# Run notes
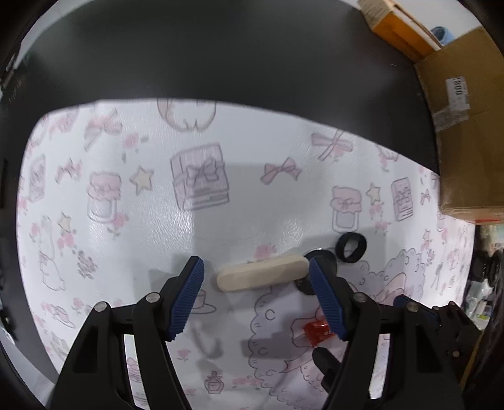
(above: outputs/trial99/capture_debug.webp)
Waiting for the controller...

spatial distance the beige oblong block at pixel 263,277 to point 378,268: 103 mm.
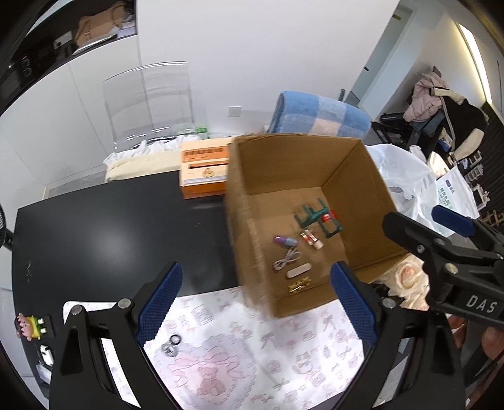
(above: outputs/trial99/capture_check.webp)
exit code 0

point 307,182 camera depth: 474 mm.
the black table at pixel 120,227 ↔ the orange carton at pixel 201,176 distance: 240 mm.
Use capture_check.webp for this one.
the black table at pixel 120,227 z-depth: 380 mm.
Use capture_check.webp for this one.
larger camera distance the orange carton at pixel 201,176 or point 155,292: The orange carton at pixel 201,176.
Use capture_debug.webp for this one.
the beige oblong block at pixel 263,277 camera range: 114 mm.
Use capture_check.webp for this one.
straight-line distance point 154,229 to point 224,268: 183 mm.
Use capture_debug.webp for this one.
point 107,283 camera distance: 101 mm.
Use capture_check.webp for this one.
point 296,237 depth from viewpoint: 440 mm.
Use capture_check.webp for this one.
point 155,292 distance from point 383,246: 394 mm.
